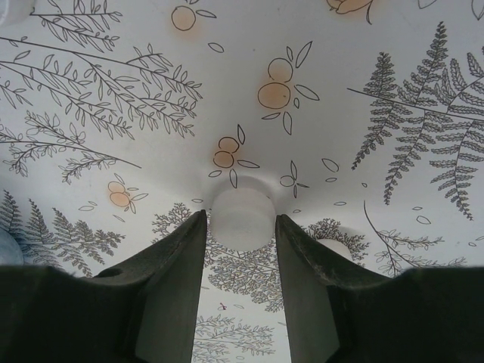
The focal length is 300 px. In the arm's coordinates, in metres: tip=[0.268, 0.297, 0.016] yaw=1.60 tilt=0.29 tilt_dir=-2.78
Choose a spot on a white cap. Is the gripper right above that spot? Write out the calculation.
White cap: pixel (242, 208)
Where the gripper would land: (240, 218)
Offset right in the picture ≈ 0.001 m
Offset up in the picture ≈ 0.012 m
Picture right, in the arm's axes = (cos(yaw), sin(yaw)) = (cos(1.60), sin(1.60)) = (-0.029, 1.000)
Picture up, in the arm's axes = (-sin(yaw), cos(yaw)) = (-1.000, -0.029)
Move = offset right × picture right + offset up × picture up = 0.001 × (-0.029, 1.000) + 0.012 × (-1.000, -0.029) = (-0.012, 0.001) m
New position = tip + move = (0.268, 0.297) + (-0.012, 0.001) = (0.256, 0.298) m
Distance to move = √((-0.012)² + 0.001²) = 0.012 m
Lined up (within 0.02 m)? 0.012 < 0.02, so yes
